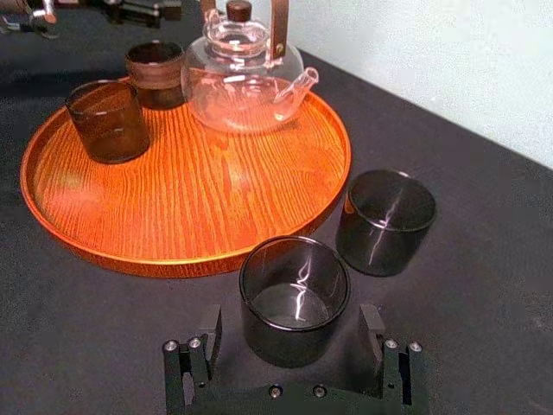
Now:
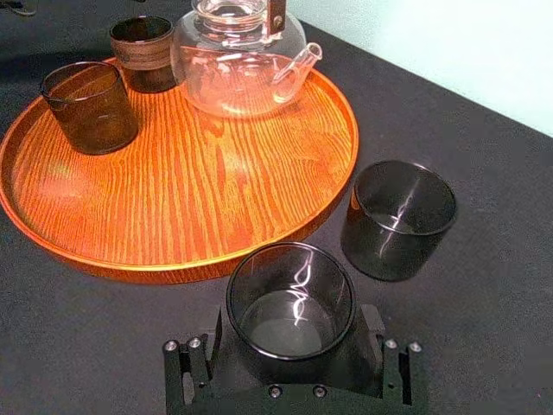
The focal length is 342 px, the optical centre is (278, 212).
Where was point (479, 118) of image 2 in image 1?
[458, 137]
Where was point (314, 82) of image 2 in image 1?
[310, 103]
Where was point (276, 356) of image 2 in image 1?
[283, 328]
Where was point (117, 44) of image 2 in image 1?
[133, 65]
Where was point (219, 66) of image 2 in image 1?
[226, 86]
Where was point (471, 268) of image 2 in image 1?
[451, 265]
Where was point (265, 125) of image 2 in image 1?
[266, 140]
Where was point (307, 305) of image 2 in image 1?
[307, 298]
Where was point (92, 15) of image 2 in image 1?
[103, 40]
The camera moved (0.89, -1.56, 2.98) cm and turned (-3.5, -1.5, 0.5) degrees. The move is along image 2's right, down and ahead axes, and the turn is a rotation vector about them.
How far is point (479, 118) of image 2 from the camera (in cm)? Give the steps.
Same point in image 1: (458, 137)
Lens distortion: small
Without the rotation = (458, 137) rotated by (3.5, 1.5, -0.5) degrees = (472, 112)
Disparity in x = 472 - 479 = -7 px, too small to triangulate
Depth ~ 36.1 cm
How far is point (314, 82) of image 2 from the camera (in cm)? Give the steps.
Same point in image 1: (310, 103)
Lens distortion: small
Without the rotation = (310, 103) rotated by (3.5, 1.5, -0.5) degrees = (319, 79)
Disparity in x = 319 - 314 = 5 px, too small to triangulate
Depth ~ 39.5 cm
